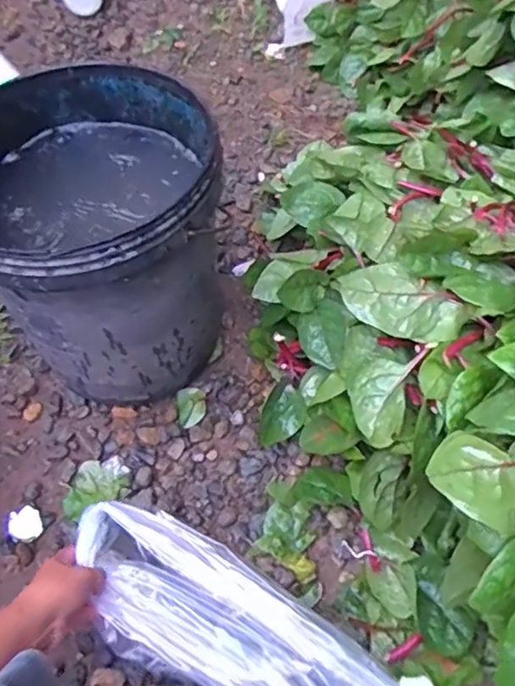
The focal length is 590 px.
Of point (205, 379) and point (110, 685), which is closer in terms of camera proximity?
point (110, 685)

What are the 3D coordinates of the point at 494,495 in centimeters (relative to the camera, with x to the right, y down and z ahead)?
(19.4, 12.4, 50.1)

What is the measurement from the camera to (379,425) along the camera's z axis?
26.73 inches

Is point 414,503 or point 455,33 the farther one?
point 455,33

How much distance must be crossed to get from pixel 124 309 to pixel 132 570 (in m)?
0.289

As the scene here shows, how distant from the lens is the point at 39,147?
0.741 metres

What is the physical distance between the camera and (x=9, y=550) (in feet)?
2.500

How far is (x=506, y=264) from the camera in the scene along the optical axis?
2.310 feet

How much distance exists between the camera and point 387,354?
719mm

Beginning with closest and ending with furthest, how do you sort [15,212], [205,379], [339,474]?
[15,212], [339,474], [205,379]

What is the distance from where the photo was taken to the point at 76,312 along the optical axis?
61.8 cm

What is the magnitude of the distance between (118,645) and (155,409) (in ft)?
0.987

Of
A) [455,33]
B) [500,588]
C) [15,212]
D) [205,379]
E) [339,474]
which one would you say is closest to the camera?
[500,588]

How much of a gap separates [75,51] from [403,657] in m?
1.319

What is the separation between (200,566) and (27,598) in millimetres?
179

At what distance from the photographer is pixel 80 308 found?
61.1 cm

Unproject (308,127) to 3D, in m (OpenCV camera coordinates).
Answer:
(0.098, -0.423, 1.132)

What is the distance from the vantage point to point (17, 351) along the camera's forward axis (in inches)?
35.85

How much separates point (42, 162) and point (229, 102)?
571 millimetres

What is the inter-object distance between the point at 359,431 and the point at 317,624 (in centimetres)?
20.9

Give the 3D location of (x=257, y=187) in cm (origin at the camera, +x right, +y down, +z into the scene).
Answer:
(0.0, -28.8, 106.9)

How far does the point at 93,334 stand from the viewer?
66.3cm

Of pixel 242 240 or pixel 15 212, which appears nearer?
pixel 15 212
